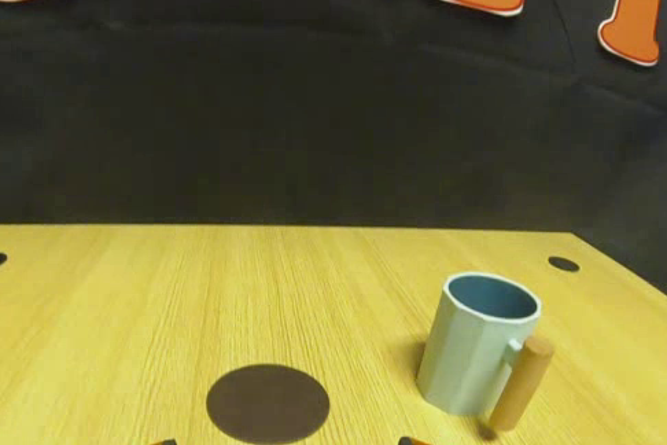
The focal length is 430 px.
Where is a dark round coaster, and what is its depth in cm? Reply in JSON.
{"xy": [269, 404], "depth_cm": 31.9}
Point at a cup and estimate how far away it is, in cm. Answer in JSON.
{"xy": [478, 344], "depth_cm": 27.6}
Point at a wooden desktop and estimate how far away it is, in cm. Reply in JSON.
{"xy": [66, 346], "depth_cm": 36.2}
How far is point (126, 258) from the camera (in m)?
0.550
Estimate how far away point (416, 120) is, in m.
0.613
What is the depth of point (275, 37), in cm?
51.3
